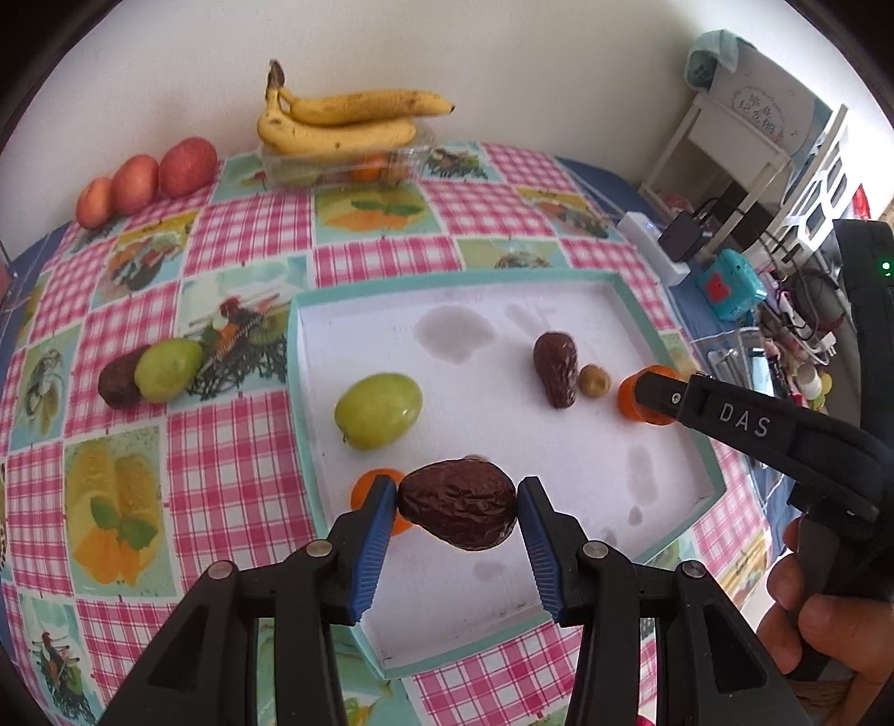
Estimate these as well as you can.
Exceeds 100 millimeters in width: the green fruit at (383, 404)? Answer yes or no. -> No.
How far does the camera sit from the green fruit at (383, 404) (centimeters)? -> Approx. 17 centimeters.
